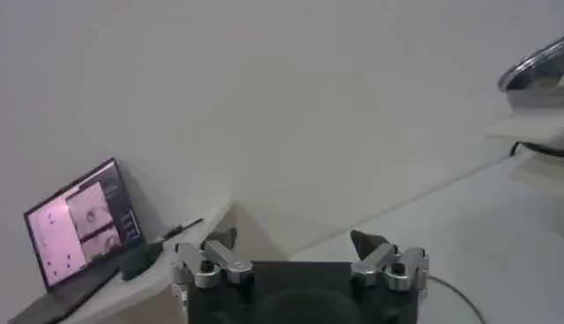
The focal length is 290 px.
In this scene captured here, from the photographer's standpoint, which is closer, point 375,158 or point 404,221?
point 404,221

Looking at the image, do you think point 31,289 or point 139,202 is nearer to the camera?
point 139,202

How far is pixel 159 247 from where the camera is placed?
1.902 ft

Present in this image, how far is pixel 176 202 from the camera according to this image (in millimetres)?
774

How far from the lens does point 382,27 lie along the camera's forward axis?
59.4 cm

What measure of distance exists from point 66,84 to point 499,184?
1013 mm

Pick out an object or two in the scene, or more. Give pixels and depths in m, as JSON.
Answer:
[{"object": "laptop", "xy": [79, 220], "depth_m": 0.783}]

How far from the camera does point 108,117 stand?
0.742 metres

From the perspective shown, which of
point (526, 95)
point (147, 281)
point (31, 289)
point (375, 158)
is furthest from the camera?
point (31, 289)

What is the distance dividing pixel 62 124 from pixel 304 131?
645 mm

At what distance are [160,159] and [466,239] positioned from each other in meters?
0.685

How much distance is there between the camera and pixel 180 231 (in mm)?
659

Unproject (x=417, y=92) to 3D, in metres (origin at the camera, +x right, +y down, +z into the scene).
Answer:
(0.292, -0.148, 0.617)

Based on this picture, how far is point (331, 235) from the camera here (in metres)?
0.727

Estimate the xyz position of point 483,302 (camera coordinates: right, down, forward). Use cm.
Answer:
(25.3, 17.4, 35.8)

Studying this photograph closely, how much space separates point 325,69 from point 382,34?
133mm

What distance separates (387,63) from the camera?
61.1 cm

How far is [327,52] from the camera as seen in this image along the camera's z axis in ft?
2.043
